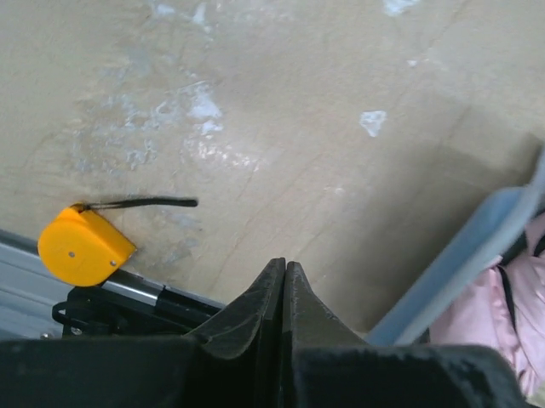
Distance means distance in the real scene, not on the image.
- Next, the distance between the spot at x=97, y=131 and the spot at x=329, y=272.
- 195 mm.
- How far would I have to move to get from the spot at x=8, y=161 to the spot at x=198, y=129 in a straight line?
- 149 mm.
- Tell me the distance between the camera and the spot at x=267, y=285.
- 110 mm.
